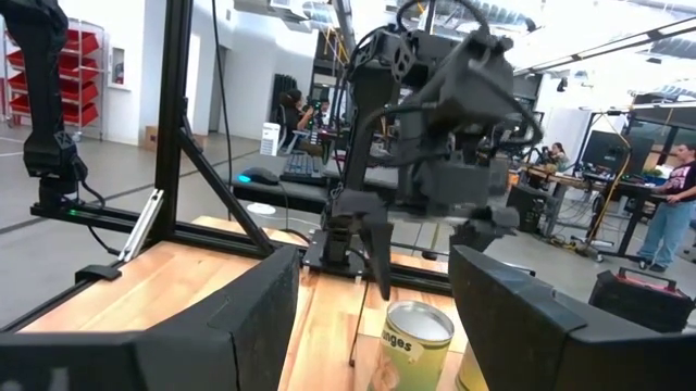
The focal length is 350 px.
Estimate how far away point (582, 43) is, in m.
4.08
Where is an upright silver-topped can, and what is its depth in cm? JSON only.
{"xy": [419, 332], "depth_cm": 33.0}
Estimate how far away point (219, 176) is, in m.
0.71
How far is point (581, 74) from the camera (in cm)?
453.1
